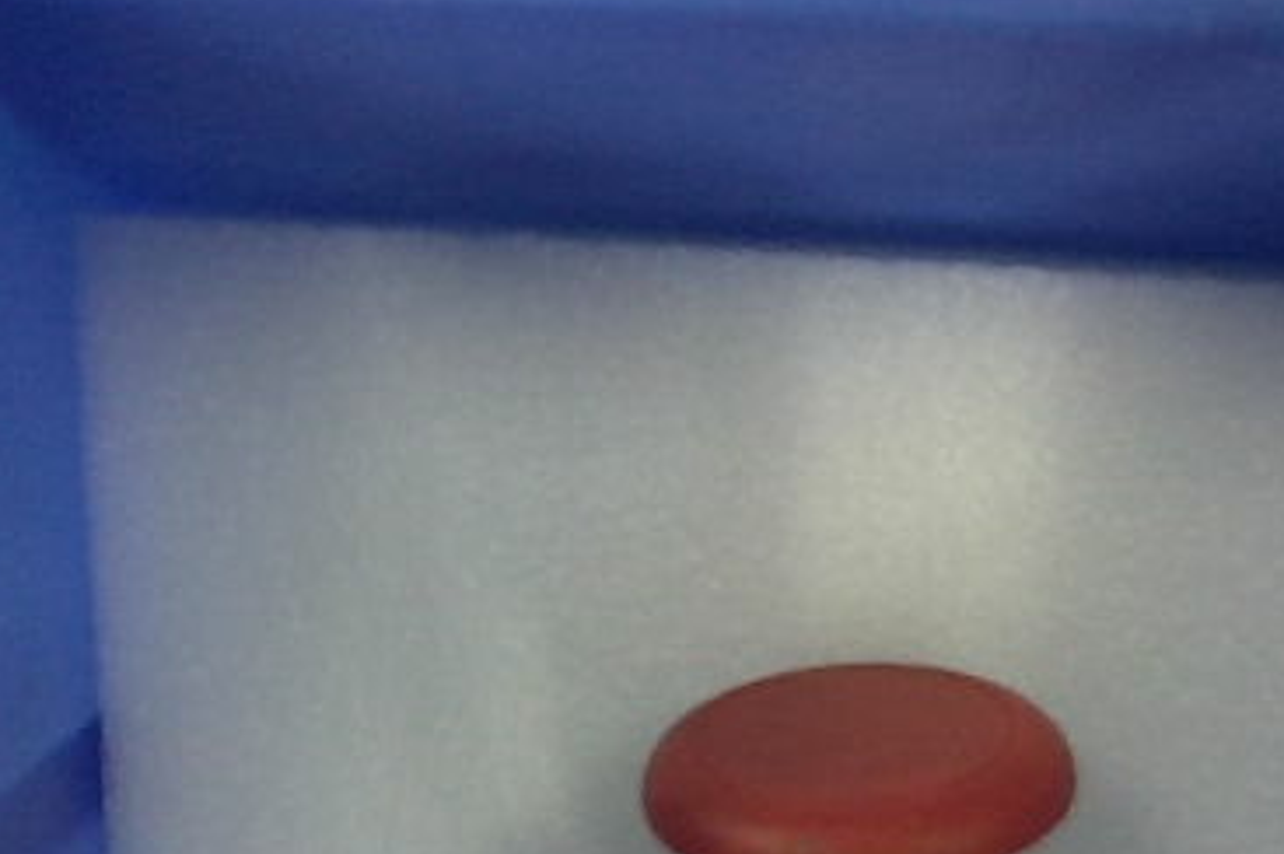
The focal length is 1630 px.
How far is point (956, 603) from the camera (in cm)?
16.6
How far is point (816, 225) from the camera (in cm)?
15.6
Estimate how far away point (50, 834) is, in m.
0.16
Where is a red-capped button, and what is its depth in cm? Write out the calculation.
Position in the image: (862, 792)
Opposite edges: (642, 792), (1072, 792)
Span in pixels = 1072 - 642 = 430 px
Actual span ≈ 4.0 cm
Depth = focal length × actual span / span in pixels = 1630 × 4.0 / 430 = 15.2 cm
